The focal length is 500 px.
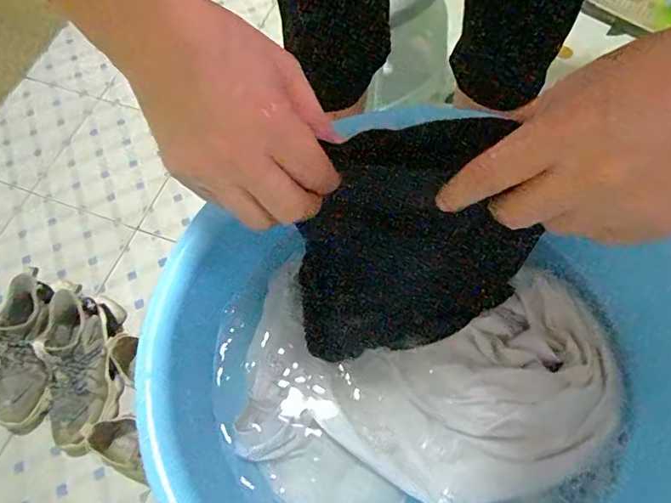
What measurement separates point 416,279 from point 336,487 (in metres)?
0.181

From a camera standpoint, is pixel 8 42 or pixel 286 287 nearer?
pixel 286 287

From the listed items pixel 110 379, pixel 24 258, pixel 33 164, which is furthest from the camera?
pixel 33 164

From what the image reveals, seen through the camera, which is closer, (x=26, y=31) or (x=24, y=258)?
(x=24, y=258)

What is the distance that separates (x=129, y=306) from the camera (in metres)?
0.966

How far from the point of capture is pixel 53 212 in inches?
43.04

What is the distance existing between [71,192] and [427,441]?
1.040m

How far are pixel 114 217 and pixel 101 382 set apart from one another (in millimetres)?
392

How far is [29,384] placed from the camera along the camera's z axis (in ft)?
2.778

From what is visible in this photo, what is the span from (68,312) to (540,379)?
0.779 metres

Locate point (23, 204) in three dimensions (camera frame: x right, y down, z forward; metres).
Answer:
(-0.708, -0.107, 1.104)

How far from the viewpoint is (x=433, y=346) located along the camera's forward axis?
1.332 ft

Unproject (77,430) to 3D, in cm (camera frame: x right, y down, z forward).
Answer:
(-42.9, 29.8, 81.3)

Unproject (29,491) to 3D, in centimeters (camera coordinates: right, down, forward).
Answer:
(-51.6, 40.5, 82.1)

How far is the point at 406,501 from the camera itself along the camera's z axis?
1.252 feet

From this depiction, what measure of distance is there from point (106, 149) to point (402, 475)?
106.5 centimetres

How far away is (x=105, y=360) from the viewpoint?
0.856 metres

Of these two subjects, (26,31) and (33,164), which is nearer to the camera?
(33,164)

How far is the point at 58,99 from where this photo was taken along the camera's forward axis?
124.6cm

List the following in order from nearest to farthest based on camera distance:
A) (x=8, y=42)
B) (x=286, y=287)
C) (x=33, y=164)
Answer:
(x=286, y=287) → (x=33, y=164) → (x=8, y=42)

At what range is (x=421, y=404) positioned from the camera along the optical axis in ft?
1.276

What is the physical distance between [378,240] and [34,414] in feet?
2.482

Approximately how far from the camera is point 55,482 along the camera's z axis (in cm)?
82.4
